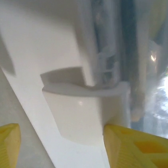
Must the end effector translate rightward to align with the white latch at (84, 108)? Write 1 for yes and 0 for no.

1

